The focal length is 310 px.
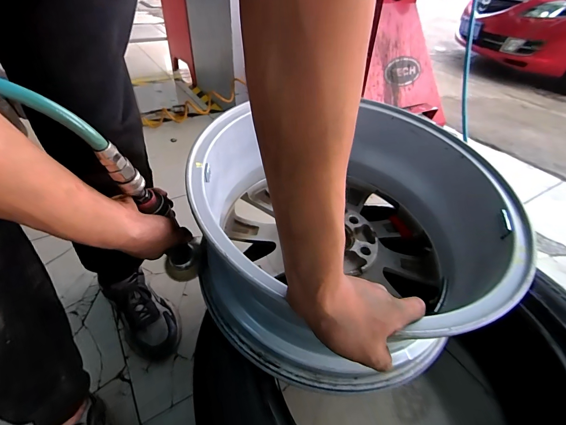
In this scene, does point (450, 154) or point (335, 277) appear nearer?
point (335, 277)

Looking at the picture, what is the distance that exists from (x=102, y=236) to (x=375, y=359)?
271 millimetres

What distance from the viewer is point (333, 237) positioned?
0.749 ft

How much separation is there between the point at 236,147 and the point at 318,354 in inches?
14.28

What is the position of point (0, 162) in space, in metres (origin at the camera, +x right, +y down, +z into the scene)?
(-0.198, -0.035, 0.215)

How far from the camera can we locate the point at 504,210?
0.435 meters

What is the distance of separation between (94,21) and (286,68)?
10.75 inches

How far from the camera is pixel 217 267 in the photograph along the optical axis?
0.478 metres

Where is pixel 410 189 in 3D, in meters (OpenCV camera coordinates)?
(0.258, -0.047, 0.622)

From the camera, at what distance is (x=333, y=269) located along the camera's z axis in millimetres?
236

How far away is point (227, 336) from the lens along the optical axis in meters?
0.452

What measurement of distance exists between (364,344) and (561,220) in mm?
1385

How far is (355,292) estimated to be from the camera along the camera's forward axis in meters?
0.262

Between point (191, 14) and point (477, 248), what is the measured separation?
1.813m

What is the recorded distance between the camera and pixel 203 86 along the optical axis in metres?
1.838

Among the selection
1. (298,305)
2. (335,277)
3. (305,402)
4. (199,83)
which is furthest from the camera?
(199,83)

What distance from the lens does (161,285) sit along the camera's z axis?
796 mm

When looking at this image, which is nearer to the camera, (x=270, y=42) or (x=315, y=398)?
(x=270, y=42)

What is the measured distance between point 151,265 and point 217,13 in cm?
141.2

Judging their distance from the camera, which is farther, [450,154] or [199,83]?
[199,83]

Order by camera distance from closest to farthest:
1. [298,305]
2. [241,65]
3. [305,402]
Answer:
[298,305]
[305,402]
[241,65]

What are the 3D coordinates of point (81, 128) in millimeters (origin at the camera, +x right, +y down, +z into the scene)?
(-181, -75, 276)

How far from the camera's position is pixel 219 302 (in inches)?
18.72
